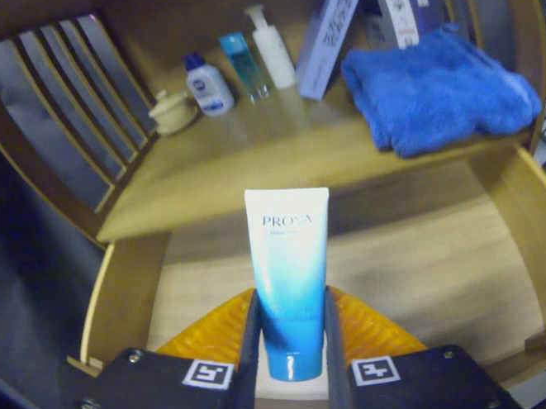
Q1. I'm trying to figure out if the small white bottle at x=208, y=86 or the pulled-open wooden drawer at x=435, y=272 is closer to the camera. Which?
A: the small white bottle
B: the pulled-open wooden drawer
A1. B

Q2. How far do you reckon the white pump bottle at x=270, y=49 is from the cream jar at x=173, y=111?
A: 45.1 cm
B: 21.6 cm
C: 10.4 cm
A2. B

Q3. Find the distance between the white-to-blue tube at x=288, y=272 and the camera.
A: 12.2 cm
B: 25.1 cm
A3. A

Q4. Planning a pinch grasp on the white-to-blue tube at x=288, y=272: how wide is it?
A: 15.1 cm
B: 7.2 cm
C: 3.4 cm
A4. C

Q5. Between the folded blue towel at x=435, y=90 and the white pump bottle at x=270, y=49, what's closest to the camera?
A: the white pump bottle
B: the folded blue towel
A5. B

